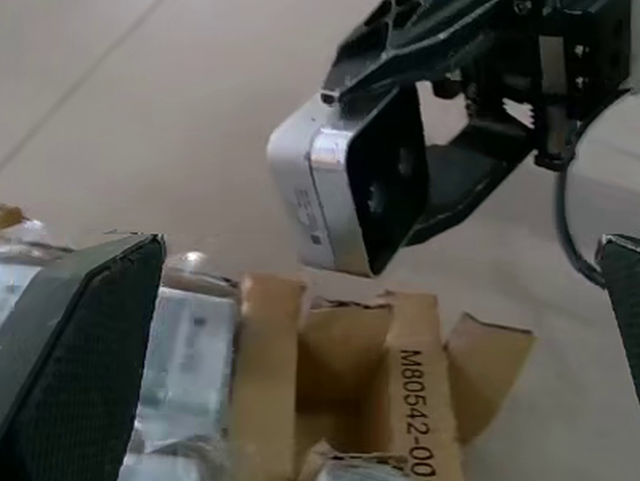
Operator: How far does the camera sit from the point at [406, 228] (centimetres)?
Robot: 17.6
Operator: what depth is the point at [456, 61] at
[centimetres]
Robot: 16.2
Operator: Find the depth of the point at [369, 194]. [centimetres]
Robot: 15.5
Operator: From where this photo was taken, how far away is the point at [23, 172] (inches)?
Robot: 10.2
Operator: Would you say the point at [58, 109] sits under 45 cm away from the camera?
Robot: Yes
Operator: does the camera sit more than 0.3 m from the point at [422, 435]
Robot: No
